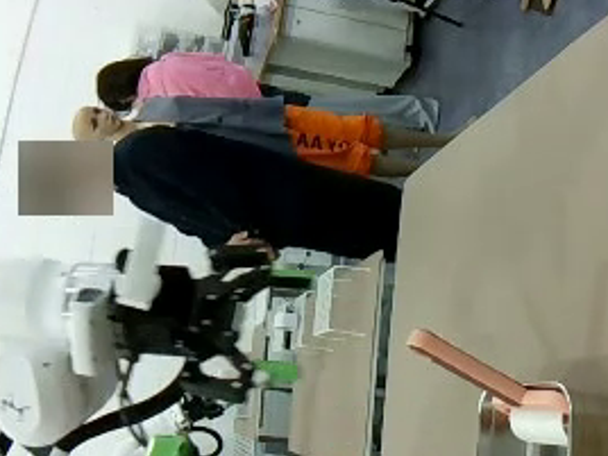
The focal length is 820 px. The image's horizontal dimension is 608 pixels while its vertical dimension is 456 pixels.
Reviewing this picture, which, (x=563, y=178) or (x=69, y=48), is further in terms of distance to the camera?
(x=69, y=48)

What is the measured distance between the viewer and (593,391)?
0.66 m

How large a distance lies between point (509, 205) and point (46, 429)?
1.765ft

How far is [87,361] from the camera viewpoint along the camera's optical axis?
2.317 feet

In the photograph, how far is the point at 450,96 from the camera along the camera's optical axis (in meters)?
3.69

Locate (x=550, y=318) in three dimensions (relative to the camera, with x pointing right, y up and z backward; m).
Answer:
(0.233, -0.087, -0.759)

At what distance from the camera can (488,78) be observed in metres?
3.24

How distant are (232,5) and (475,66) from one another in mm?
1788

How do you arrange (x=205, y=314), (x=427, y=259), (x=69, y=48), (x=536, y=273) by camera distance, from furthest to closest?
(x=69, y=48), (x=427, y=259), (x=536, y=273), (x=205, y=314)

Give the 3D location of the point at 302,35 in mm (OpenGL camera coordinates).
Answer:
(-22, 962, -4065)

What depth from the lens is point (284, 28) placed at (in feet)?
13.28

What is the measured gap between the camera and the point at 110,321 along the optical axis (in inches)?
27.73

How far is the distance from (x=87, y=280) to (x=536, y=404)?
401 millimetres

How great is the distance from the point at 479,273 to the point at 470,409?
16.0 centimetres

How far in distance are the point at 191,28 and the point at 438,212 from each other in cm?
407.1

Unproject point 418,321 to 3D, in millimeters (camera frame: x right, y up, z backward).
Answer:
(158, -130, -1136)

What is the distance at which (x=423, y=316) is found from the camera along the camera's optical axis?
3.687 ft

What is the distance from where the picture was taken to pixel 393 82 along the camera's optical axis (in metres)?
4.37

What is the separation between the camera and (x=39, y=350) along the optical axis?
722 millimetres

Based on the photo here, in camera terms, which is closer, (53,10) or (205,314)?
(205,314)

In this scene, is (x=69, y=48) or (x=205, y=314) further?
(x=69, y=48)

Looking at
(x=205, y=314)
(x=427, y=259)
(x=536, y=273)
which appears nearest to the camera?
(x=205, y=314)

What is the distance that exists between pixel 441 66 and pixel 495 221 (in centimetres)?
312.5
